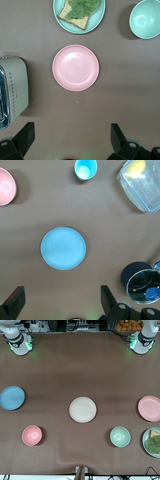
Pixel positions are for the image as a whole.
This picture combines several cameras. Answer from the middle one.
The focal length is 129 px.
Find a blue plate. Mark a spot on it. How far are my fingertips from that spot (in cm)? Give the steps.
Where the fingertips would meet: pixel (63, 287), depth ≈ 16.4 cm
Blue plate: pixel (63, 248), depth ≈ 59.3 cm
Forward = object depth − fingertip depth = 59.3 − 16.4 = 42.9 cm
Right of the fingertips ≈ -2.9 cm
Down from the fingertips ≈ -2.3 cm
Total distance = √(forward² + right² + down²) = √(42.9² + (-2.9)² + (-2.3)²) = 43.1 cm
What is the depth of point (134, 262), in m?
0.607
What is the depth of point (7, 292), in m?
0.657
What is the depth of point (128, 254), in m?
0.599
